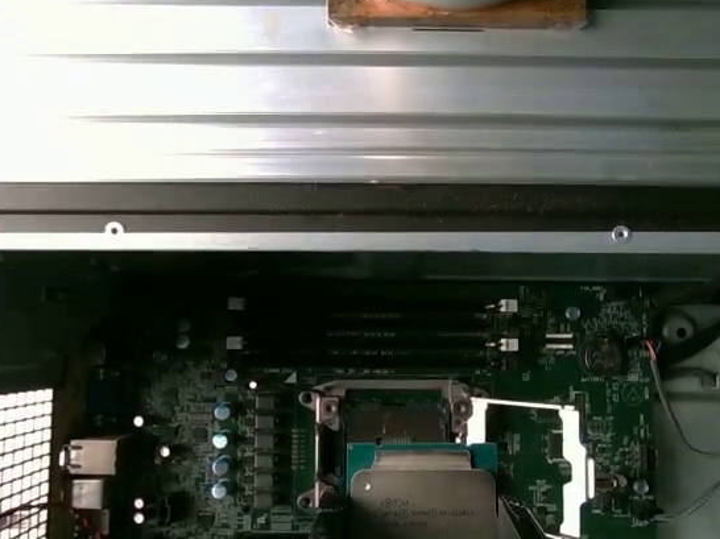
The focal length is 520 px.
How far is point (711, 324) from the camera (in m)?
0.30
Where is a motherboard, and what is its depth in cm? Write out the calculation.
Position in the image: (248, 385)
Edges: (90, 425), (650, 427)
Apparent span = √((650 - 90)² + (427 - 425)²) = 560 px
Actual span ≈ 30.2 cm
Distance = focal length × actual span / apparent span = 520 × 30.2 / 560 = 28.0 cm
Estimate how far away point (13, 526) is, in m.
0.22
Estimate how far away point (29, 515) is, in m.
0.23
